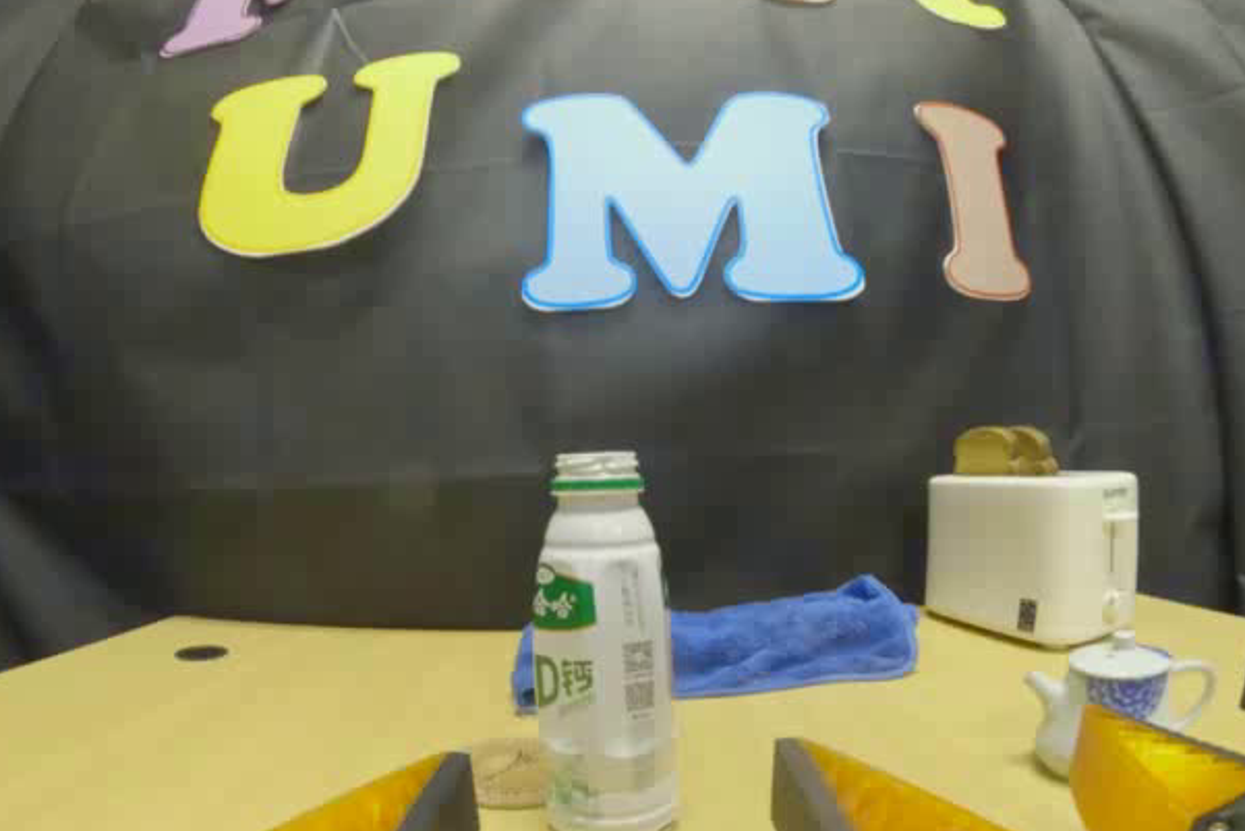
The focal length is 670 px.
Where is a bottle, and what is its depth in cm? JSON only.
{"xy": [599, 604], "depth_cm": 26.9}
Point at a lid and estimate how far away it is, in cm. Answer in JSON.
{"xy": [591, 469], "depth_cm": 28.2}
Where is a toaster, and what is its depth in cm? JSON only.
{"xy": [1032, 535], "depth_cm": 51.9}
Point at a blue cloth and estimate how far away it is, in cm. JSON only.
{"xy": [840, 635], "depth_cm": 53.8}
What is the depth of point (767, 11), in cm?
69.0
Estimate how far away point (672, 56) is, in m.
0.685
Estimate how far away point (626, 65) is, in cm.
68.3
